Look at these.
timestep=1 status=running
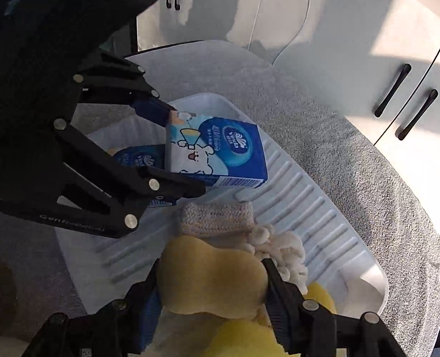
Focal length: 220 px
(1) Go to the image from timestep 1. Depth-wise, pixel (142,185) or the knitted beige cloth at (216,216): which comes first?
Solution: Pixel (142,185).
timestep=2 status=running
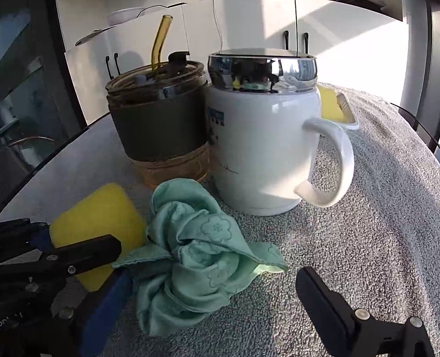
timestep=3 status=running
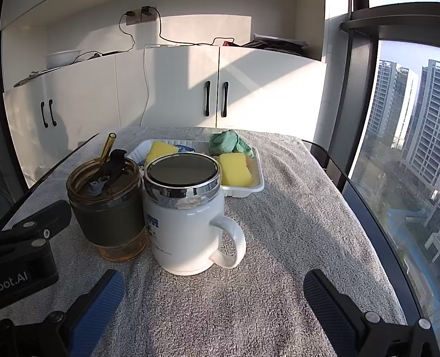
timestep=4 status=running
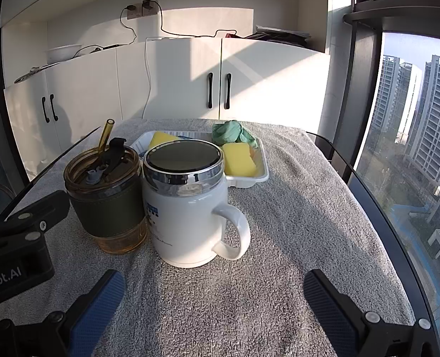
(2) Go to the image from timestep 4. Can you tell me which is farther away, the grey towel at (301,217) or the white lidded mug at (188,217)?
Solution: The grey towel.
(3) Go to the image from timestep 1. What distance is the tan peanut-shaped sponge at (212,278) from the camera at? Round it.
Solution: 9 cm.
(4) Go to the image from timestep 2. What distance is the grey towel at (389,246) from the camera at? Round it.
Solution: 13 cm.
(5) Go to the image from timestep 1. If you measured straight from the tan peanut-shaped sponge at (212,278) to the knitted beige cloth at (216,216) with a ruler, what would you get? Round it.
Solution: 7 cm.
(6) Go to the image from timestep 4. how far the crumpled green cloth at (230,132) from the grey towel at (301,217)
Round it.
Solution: 21 cm.
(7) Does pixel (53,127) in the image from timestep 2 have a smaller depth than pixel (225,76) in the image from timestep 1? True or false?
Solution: False.
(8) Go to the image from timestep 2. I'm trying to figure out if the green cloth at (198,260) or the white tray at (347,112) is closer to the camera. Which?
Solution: The green cloth.
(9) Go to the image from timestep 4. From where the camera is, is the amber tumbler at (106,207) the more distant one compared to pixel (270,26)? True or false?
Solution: False.
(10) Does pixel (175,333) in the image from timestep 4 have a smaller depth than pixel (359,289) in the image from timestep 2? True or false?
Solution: False.
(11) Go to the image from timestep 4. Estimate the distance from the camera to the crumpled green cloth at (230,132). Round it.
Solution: 42 cm.
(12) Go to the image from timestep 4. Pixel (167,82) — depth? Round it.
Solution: 72 cm.
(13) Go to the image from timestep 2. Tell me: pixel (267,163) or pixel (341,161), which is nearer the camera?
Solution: Pixel (341,161).
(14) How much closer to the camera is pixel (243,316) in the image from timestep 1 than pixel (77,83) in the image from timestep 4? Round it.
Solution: 61 cm.
